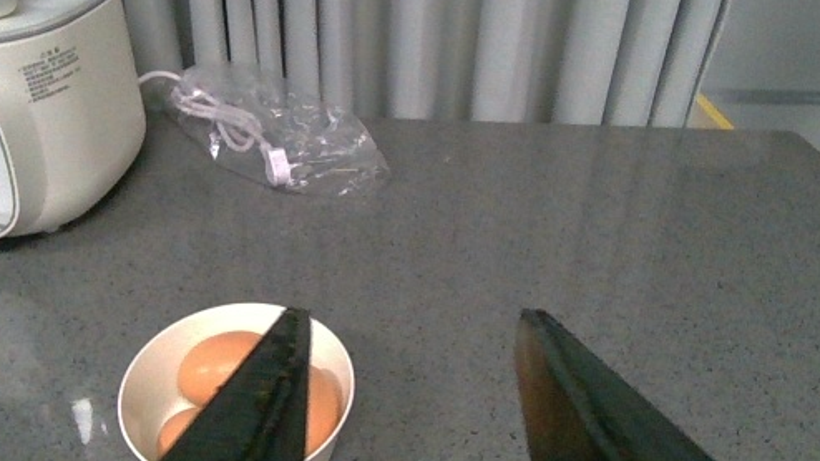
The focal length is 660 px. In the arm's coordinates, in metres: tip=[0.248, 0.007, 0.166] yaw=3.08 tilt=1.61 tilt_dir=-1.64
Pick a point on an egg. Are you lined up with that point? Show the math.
Egg: pixel (208, 365)
Going straight down, the gripper lands: below the image
Error right in the image ≈ -0.089 m
Error up in the image ≈ 0.194 m
Image right, in the arm's axes = (cos(yaw), sin(yaw)) = (cos(3.08), sin(3.08)) = (-0.998, 0.062)
Image up, in the arm's axes = (-sin(yaw), cos(yaw)) = (-0.062, -0.998)
Move = error right * image right + error up * image up = -0.089 * (-0.998, 0.062) + 0.194 * (-0.062, -0.998) = (0.077, -0.199) m
New position = tip + move = (0.248, 0.007) + (0.077, -0.199) = (0.325, -0.192) m
Length of the move = sqrt(0.077^2 + (-0.199)^2) = 0.213 m
Lined up (within 0.02 m)? 0.213 >= 0.02, so no
